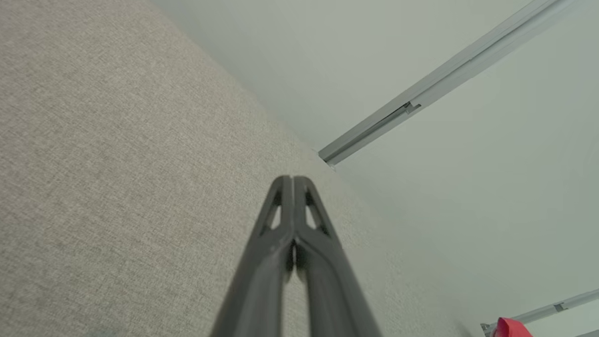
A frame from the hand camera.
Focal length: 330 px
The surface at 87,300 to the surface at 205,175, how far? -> It comes to 12.9 cm.
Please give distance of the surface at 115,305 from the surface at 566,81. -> It comes to 93.3 cm.
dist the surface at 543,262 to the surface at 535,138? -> About 52.1 cm, straight-line.
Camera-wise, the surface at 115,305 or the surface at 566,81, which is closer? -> Pretty sure it's the surface at 115,305.
